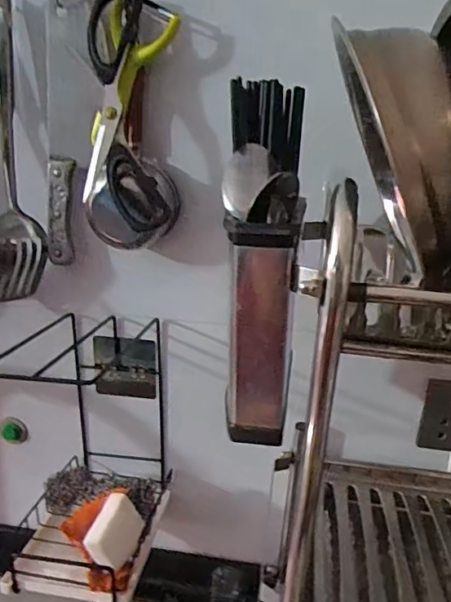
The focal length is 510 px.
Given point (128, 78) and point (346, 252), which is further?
point (128, 78)

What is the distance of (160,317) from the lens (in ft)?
2.01

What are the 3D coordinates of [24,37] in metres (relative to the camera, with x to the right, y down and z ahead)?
(-0.210, -0.272, 0.547)

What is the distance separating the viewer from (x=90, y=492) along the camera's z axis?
0.58 meters

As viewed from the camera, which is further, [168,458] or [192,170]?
[168,458]

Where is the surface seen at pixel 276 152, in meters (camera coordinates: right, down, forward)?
(0.037, -0.109, 0.392)

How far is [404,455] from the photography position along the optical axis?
1.981 feet

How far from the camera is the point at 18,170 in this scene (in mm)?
561

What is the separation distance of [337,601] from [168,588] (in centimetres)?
36.8

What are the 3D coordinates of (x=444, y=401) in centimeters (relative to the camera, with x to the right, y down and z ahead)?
(24.5, 11.4, 57.9)

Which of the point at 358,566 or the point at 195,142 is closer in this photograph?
the point at 358,566

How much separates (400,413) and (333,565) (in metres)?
0.20

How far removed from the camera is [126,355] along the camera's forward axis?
0.62 m

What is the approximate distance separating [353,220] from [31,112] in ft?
1.37

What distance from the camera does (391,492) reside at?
0.57 m

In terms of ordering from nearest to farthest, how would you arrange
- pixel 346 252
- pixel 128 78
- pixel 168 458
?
1. pixel 346 252
2. pixel 128 78
3. pixel 168 458

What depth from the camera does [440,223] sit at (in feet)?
1.03

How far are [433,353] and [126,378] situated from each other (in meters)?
0.37

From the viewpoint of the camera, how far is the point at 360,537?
496mm

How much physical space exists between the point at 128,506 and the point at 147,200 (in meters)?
0.31

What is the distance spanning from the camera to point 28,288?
1.995 feet

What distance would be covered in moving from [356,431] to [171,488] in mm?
250

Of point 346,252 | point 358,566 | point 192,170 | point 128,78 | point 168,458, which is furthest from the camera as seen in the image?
point 168,458
